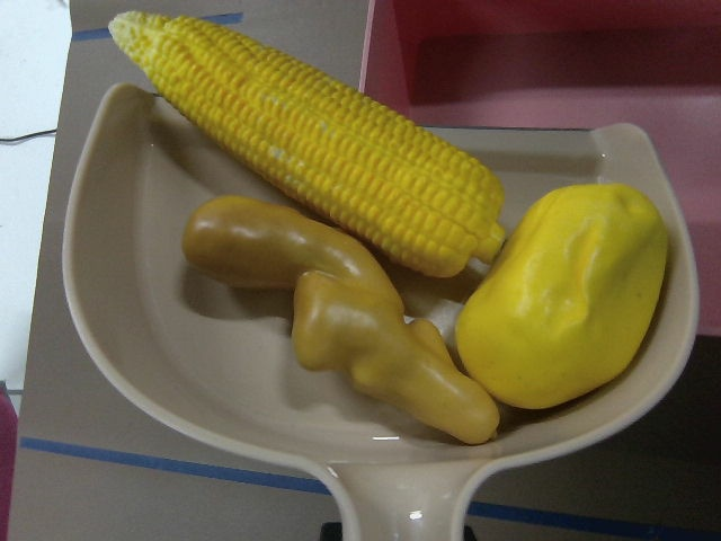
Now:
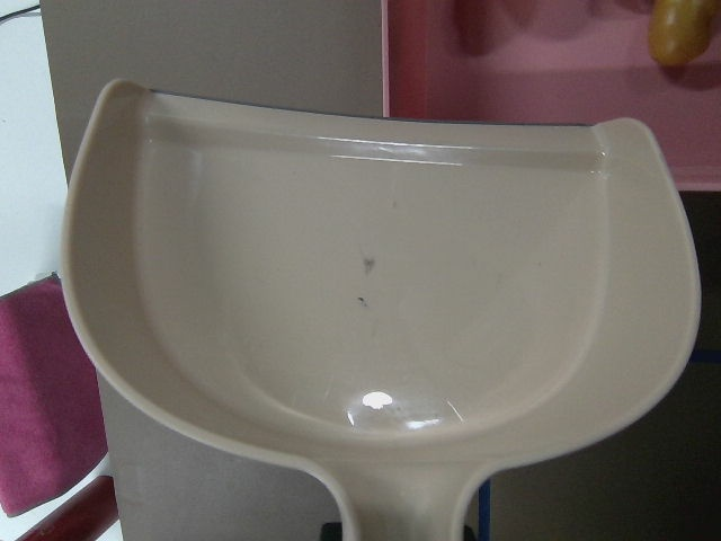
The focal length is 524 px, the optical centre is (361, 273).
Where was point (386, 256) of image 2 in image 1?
hidden
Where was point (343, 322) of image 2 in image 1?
[245, 411]
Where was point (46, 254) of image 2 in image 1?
[2, 361]
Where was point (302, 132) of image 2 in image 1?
hidden
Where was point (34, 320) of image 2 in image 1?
out of view
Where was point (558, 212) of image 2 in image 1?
hidden
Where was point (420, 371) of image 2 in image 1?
hidden
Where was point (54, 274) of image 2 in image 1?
[2, 382]
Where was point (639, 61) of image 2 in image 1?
hidden
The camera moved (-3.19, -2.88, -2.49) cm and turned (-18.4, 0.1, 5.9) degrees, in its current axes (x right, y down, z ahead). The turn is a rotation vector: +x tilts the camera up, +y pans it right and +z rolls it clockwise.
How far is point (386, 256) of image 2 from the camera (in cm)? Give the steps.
Match in image 1: hidden, so can't triangulate
Estimated depth ≈ 22.8 cm
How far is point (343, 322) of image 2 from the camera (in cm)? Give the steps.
Match in image 1: (245, 411)
Lens distortion: small
Corrected for the turn = (245, 411) rotated by (18.4, -0.1, -5.9) degrees = (254, 251)
Parallax in x = 254 - 343 = -89 px
Pixels from centre = 254 - 361 = -107 px
Depth = (focal length * move right - pixels from centre * move ahead) / parallax = (524 * (-3.19) - (-107) * (-2.49)) / (-89) = (-1671.56 - 266.43) / (-89) = -1937.99 / (-89) = 21.8 cm
